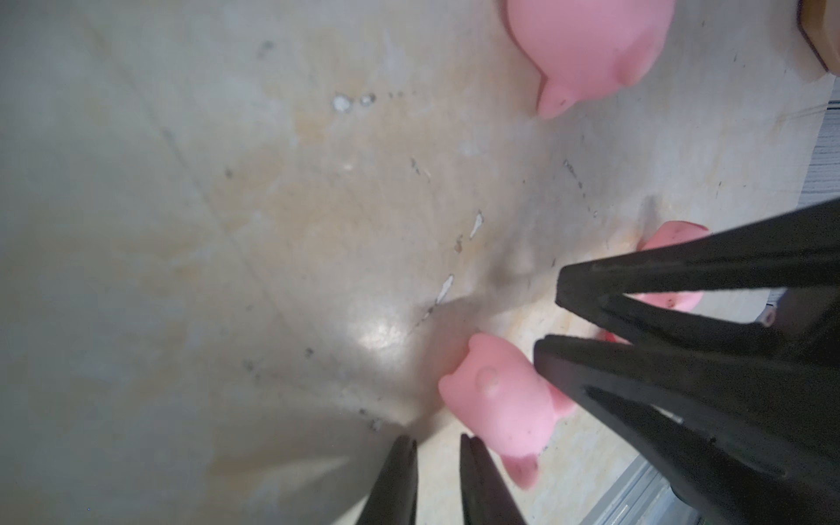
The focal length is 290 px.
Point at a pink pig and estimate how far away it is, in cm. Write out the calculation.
Position in the image: (509, 405)
Edge pixels: (478, 436), (538, 374)
Size in pixels = √((538 − 478)² + (436 − 374)²) = 86 px
Physical size ≈ 2.4 cm
Distance from the camera = focal length × physical size / size in pixels = 290 × 2.4 / 86 = 8.1 cm
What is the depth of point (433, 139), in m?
0.075
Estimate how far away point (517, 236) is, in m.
0.102
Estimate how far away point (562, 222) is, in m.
0.115
